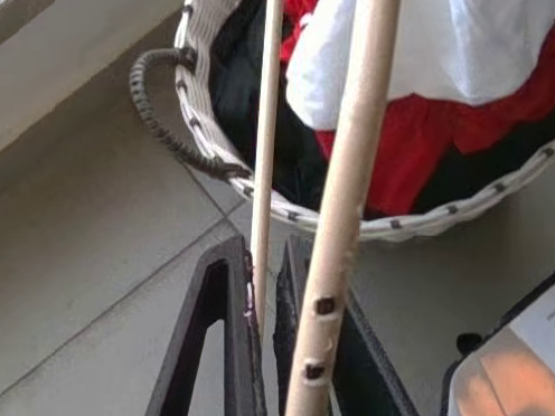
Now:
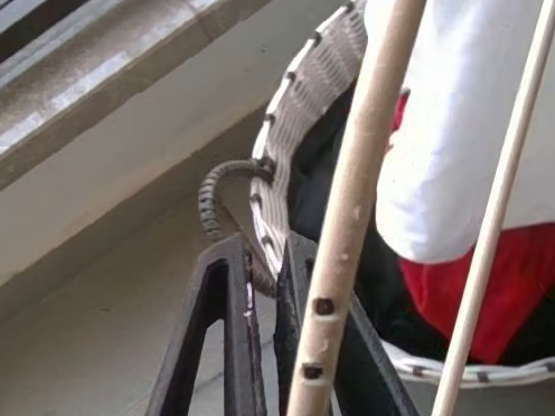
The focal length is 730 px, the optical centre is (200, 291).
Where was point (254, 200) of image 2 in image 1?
[180, 87]
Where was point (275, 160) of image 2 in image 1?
[196, 49]
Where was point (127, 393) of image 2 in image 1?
[65, 301]
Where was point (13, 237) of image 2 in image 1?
out of view
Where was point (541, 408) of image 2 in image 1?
[446, 277]
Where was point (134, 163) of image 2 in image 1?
[54, 75]
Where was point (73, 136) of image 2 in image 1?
out of view
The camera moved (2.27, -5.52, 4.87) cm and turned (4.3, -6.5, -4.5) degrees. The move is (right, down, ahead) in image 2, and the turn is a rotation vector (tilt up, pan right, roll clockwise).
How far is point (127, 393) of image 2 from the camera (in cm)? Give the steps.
In image 1: (65, 301)
Lens distortion: small
Without the rotation = (65, 301) rotated by (-4.3, 6.5, 4.5) degrees = (146, 348)
Disparity in y = 348 - 393 = -45 px
Pixels from centre = 348 - 291 = 57 px
Depth = (focal length · move down - pixels from centre · move ahead) / disparity = (730 · (-5.52) - 57 · 4.87) / (-45) = (-4029.6 - 277.59) / (-45) = -4307.19 / (-45) = 95.7 cm
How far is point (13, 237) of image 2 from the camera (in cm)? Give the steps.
In image 1: out of view, so can't triangulate
Estimated depth ≈ 90.9 cm
